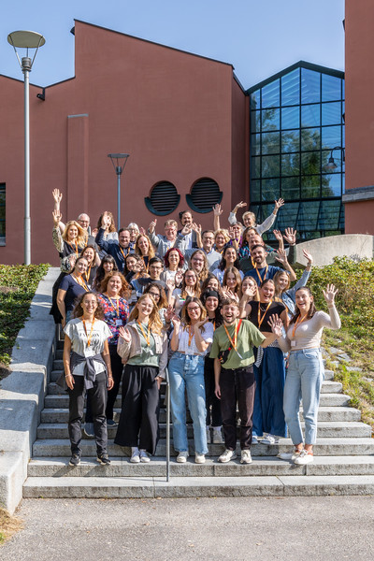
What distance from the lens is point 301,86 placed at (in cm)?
2441

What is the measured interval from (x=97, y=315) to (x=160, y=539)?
2.58 m

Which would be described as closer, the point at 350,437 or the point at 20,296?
the point at 350,437

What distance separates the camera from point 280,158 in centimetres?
2478

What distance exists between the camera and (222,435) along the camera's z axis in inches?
269

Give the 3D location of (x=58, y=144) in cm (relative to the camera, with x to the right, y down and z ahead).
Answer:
(-499, -528, 2283)

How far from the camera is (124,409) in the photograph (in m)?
6.44

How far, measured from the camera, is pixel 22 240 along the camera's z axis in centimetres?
2284

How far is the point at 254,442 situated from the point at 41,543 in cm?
275

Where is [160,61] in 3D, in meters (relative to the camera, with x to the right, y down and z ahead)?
(-0.97, -7.97, 21.39)

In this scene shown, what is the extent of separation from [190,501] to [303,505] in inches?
43.9

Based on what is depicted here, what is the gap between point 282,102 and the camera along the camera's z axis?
2455 centimetres

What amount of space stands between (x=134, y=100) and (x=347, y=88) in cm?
812

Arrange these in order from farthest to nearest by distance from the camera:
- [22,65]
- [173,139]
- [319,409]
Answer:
[173,139] → [22,65] → [319,409]

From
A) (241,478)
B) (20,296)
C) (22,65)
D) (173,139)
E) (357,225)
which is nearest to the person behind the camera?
(241,478)

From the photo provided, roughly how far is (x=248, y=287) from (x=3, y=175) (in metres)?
19.0

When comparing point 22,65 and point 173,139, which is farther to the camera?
point 173,139

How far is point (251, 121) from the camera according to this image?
24609 millimetres

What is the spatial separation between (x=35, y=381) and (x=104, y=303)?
1.34 meters

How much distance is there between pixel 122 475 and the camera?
6297mm

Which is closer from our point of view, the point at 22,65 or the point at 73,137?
the point at 22,65

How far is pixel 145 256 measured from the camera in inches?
338

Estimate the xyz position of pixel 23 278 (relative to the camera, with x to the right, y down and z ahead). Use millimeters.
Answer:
(-3455, -49, 12453)
